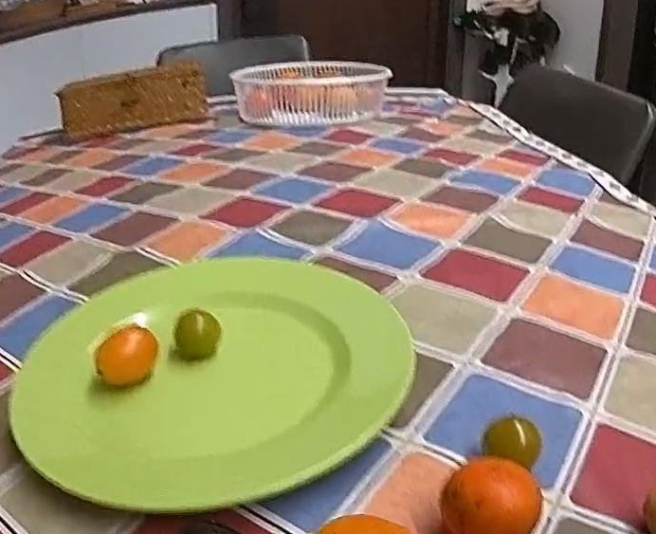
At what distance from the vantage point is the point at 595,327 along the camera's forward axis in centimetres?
36.1

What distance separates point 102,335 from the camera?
339mm

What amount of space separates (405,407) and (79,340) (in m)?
0.20

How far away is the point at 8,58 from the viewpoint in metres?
1.72

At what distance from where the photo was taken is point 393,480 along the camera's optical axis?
9.56 inches

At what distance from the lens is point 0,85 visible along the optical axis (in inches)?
68.71

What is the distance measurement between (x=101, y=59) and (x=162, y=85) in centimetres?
109.2

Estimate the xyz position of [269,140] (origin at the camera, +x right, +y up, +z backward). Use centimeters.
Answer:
(-8.2, 18.0, -81.0)

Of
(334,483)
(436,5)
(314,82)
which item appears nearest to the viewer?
(334,483)

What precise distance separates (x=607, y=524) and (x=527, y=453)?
4.9cm

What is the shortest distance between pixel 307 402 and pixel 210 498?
0.09m

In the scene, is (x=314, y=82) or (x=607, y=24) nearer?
(x=314, y=82)

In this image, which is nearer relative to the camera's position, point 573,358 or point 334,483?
point 334,483

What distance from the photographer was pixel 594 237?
503mm

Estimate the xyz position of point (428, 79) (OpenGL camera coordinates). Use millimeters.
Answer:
(426, 855, -2496)

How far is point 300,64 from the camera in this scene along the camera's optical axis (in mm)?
1056

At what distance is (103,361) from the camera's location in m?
0.29

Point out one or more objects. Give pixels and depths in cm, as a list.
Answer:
- small green round fruit (196, 335): 31.8 cm
- flat lime-green plate (286, 432): 26.2 cm
- small orange oval fruit (127, 357): 29.5 cm
